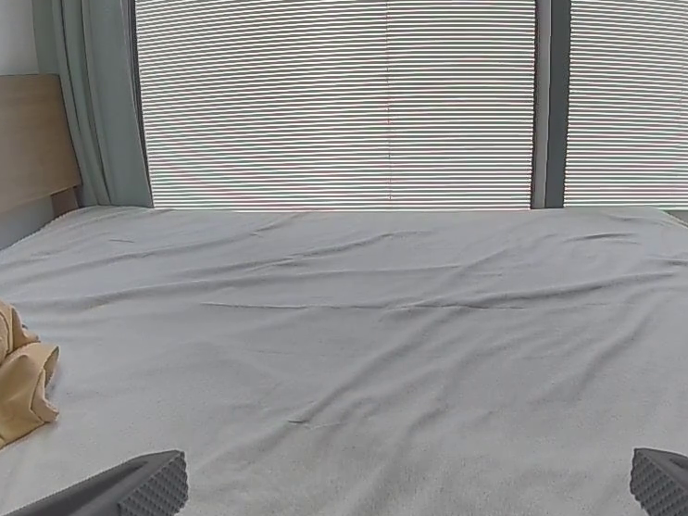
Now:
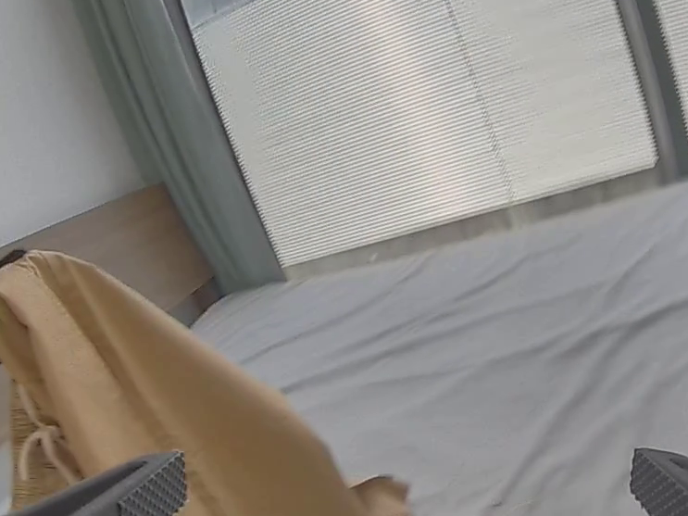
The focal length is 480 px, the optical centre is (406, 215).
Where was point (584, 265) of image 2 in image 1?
[437, 254]
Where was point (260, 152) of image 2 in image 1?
[162, 77]
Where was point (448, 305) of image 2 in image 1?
[302, 259]
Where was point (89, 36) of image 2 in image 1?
out of view
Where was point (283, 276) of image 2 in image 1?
[150, 204]
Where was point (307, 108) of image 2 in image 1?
[221, 48]
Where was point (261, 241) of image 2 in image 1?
[138, 166]
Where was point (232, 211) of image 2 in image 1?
[118, 125]
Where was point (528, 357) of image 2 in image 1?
[363, 312]
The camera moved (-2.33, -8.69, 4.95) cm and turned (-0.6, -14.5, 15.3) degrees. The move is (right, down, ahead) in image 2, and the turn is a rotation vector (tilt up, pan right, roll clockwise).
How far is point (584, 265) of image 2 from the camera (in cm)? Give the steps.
In image 1: (437, 254)
Lens distortion: too large to triangulate
Estimated depth ≈ 100.0 cm
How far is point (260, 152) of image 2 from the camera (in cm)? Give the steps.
In image 1: (162, 77)
Lens distortion: too large to triangulate
Estimated depth ≈ 166.1 cm
